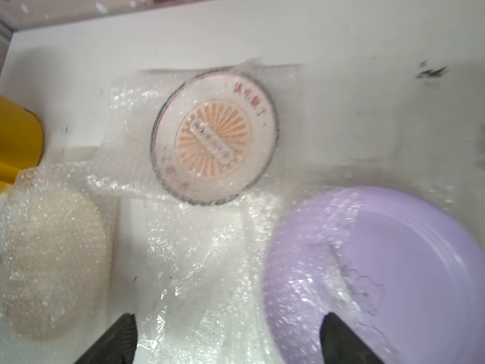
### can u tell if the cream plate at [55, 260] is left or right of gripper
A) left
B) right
A)

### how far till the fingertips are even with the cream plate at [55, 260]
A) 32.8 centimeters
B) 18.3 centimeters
B)

